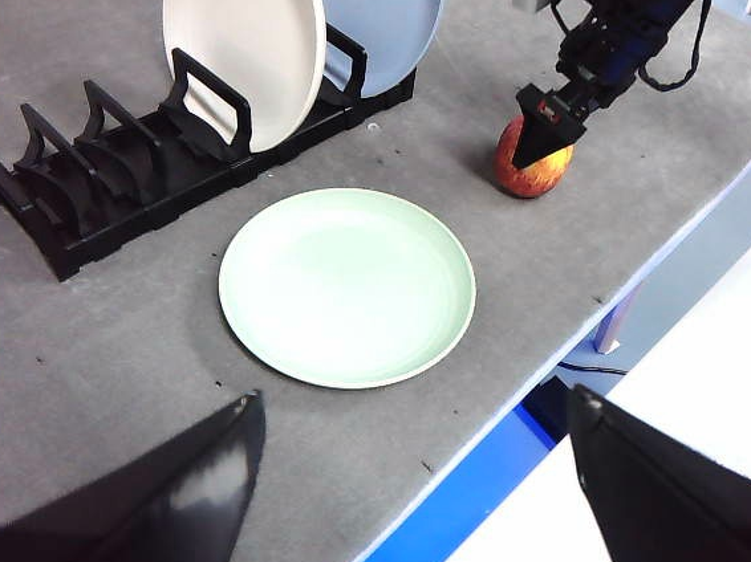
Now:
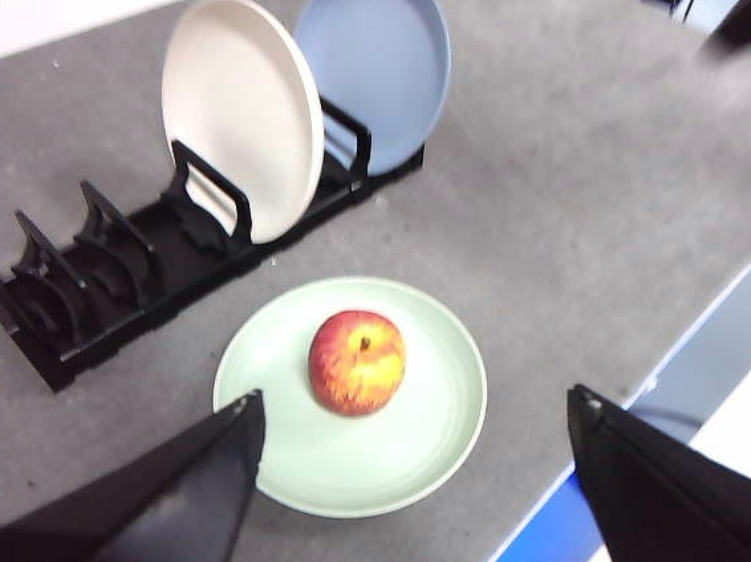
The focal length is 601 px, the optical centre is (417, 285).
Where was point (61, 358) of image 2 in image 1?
[66, 247]
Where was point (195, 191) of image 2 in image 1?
[193, 104]
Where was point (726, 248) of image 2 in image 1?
[694, 181]
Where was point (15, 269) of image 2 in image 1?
[17, 166]
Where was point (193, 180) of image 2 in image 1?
[190, 94]
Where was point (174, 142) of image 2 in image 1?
[175, 50]
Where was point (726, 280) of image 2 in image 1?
[693, 209]
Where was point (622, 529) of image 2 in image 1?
on the gripper
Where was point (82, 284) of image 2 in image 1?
[93, 172]
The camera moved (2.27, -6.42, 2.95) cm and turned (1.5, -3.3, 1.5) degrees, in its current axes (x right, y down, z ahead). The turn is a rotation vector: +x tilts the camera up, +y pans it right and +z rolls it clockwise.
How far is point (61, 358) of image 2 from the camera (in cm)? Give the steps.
Match in image 1: (66, 247)
Lens distortion: small
Without the rotation = (66, 247) rotated by (-1.5, 3.3, -1.5) degrees = (111, 272)
Shift in y = 272 − 358 = -86 px
Pixels from centre = 272 − 285 = -13 px
Depth = (focal length × move down − pixels from centre × move ahead) ÷ shift = (601 × (-6.42) − (-13) × 2.95) ÷ (-86) = (-3858.42 − (-38.35)) ÷ (-86) = -3820.07 ÷ (-86) = 44.4 cm
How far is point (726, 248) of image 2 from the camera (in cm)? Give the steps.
Match in image 1: (694, 181)
Lens distortion: small
Without the rotation = (694, 181) rotated by (-1.5, 3.3, -1.5) degrees = (733, 187)
Shift in y = 187 − 248 = -61 px
Pixels from centre = 187 − 285 = -98 px
Depth = (focal length × move down − pixels from centre × move ahead) ÷ shift = (601 × (-6.42) − (-98) × 2.95) ÷ (-61) = (-3858.42 − (-289.1)) ÷ (-61) = -3569.32 ÷ (-61) = 58.5 cm
